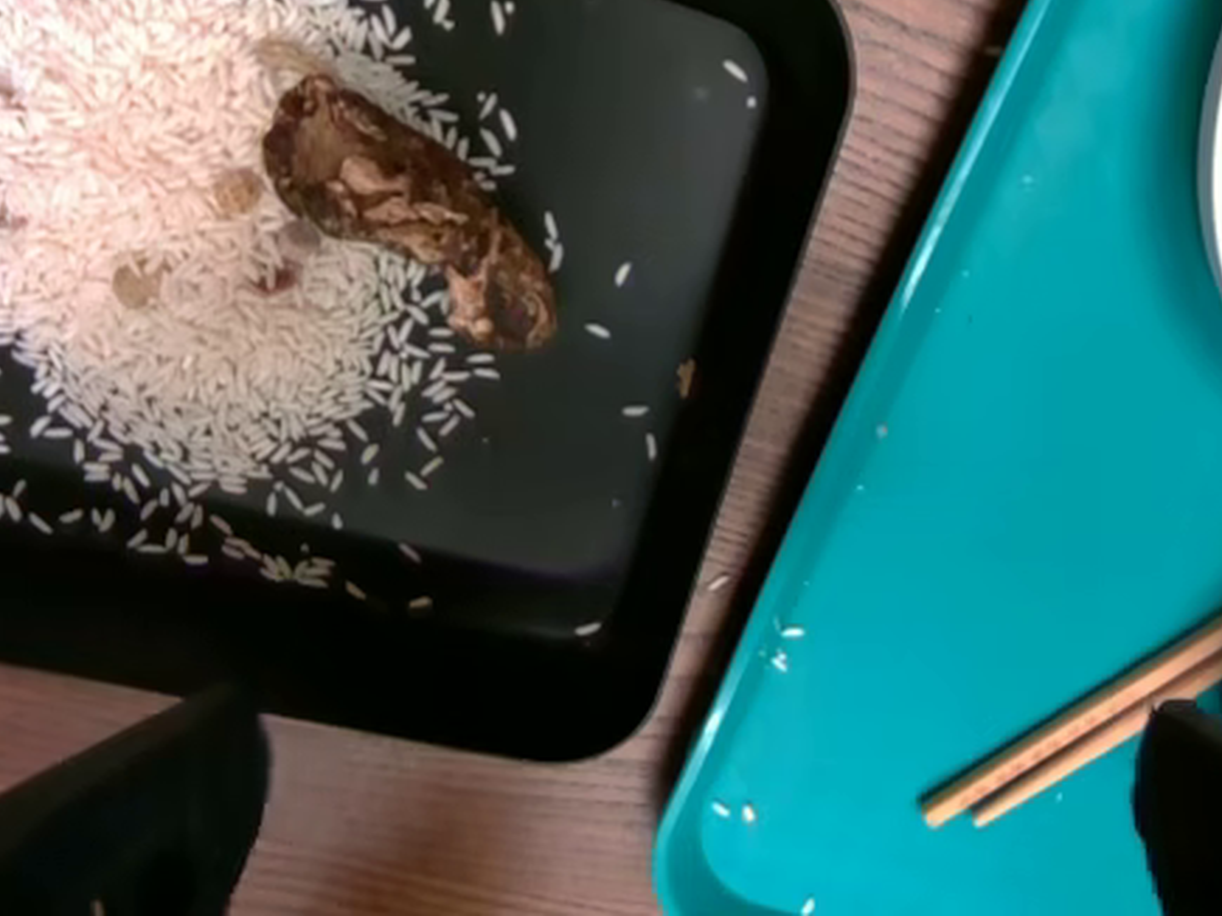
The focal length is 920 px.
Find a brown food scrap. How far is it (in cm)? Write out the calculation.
Position in the image: (369, 181)
Endpoints: (277, 113), (555, 314)
Apparent span = √((555 - 277)² + (314 - 113)²) = 343 px
True span ≈ 7.0 cm
Depth = focal length × true span / apparent span = 920 × 7.0 / 343 = 18.8 cm
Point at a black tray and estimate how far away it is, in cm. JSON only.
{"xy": [554, 532], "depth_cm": 24.2}
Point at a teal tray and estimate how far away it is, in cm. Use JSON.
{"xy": [1074, 481], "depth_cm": 25.1}
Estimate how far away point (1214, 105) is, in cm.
20.7
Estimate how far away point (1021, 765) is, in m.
0.276
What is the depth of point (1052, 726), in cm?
27.5
